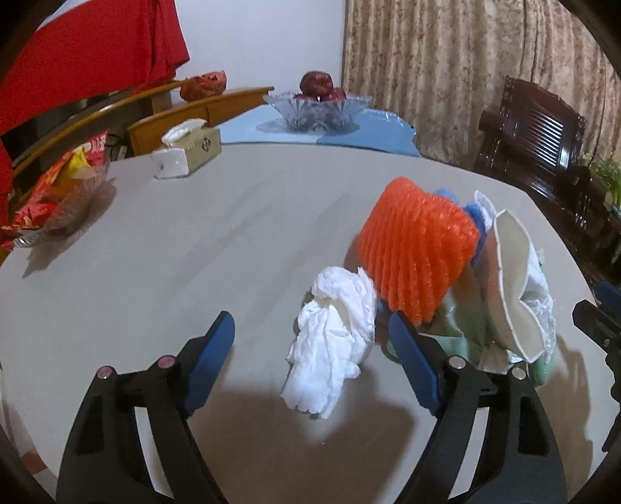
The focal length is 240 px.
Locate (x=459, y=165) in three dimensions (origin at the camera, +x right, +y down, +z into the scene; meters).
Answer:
(1.302, -0.790, 1.724)

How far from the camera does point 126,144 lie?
0.867 m

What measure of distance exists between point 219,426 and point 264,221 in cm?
19.8

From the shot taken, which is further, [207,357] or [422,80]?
[422,80]

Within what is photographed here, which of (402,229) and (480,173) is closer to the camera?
(402,229)

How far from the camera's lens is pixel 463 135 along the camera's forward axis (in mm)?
1549

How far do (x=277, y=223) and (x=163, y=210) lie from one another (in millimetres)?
170

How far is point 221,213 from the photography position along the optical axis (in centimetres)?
26.3

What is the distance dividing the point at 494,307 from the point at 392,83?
7.616ft

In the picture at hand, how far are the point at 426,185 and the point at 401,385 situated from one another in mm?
291

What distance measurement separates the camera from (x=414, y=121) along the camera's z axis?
177.6 centimetres

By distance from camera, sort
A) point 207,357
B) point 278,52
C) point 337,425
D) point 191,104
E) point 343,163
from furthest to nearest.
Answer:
point 278,52
point 191,104
point 343,163
point 337,425
point 207,357

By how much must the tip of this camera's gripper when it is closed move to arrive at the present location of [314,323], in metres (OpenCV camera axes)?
(0.002, 0.005, 0.003)

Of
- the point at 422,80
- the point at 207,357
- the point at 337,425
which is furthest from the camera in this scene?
the point at 422,80

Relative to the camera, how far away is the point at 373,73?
1.727 m

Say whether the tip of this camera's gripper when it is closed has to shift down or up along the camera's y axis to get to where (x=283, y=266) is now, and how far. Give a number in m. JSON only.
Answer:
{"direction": "up", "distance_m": 0.024}

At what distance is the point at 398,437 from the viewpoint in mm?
101

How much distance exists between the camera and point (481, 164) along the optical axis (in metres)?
0.955

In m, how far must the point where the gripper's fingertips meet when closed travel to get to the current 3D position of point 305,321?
0.016

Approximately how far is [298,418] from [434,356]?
0.285 ft

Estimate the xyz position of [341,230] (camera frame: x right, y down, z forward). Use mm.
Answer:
(29, -24, 237)

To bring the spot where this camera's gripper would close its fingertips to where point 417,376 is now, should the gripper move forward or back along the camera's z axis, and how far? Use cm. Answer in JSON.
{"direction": "back", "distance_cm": 5.4}

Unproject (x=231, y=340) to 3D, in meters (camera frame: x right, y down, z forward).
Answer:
(-0.040, 0.043, 0.109)

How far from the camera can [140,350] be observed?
0.136 meters

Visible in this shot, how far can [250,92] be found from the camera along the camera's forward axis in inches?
41.29

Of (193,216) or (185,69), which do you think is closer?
(193,216)

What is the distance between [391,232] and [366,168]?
0.823 ft
